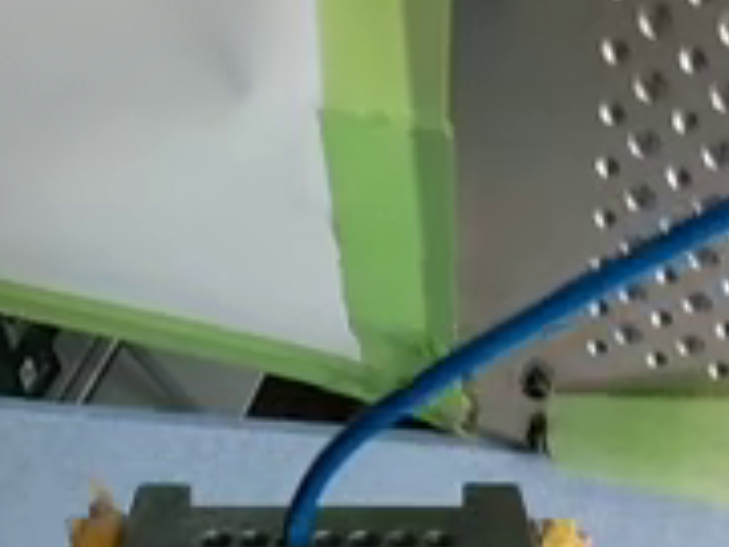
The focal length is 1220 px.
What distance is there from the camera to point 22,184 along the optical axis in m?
0.481

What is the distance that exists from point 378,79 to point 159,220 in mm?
126

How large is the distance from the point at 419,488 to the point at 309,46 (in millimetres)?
204

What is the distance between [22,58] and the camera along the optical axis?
0.432 meters

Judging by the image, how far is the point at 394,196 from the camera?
406 millimetres

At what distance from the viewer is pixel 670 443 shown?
43.3 cm

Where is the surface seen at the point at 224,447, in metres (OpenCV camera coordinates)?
(-0.058, 0.073, 0.503)

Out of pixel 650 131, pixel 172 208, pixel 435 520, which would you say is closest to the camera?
pixel 435 520

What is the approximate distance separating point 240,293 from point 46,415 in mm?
105

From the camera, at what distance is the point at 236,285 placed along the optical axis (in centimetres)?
47.3

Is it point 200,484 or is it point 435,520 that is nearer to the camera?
point 435,520

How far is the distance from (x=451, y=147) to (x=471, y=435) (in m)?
0.147

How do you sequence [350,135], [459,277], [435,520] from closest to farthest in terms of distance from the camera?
[435,520], [350,135], [459,277]

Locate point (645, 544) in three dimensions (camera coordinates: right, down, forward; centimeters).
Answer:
(11.8, 11.3, 50.8)

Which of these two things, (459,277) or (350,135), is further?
(459,277)

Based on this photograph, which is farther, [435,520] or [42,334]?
[42,334]

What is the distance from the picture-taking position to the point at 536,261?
1.330 ft

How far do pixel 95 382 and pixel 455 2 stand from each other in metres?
0.835

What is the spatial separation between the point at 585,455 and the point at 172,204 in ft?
0.588

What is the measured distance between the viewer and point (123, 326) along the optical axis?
52.7 centimetres

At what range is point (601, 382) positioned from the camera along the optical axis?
0.438 meters

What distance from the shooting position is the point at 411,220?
0.412 meters

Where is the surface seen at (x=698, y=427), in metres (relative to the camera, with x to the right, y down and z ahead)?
(0.115, 0.053, 0.425)
